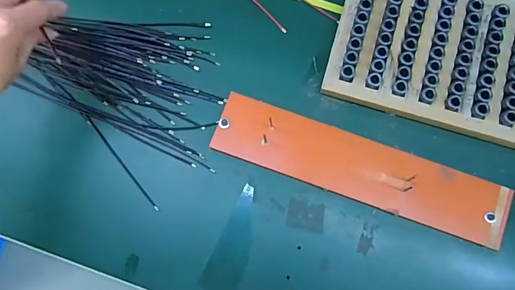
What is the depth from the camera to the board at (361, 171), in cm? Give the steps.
Edge pixels: (220, 119), (506, 221)
True span parallel to the image plane ≈ 35.4 cm
Apparent span = √((506 - 220)² + (221 - 119)²) = 304 px
Focal length ≈ 390 px
Distance = focal length × true span / apparent span = 390 × 35.4 / 304 = 45.4 cm
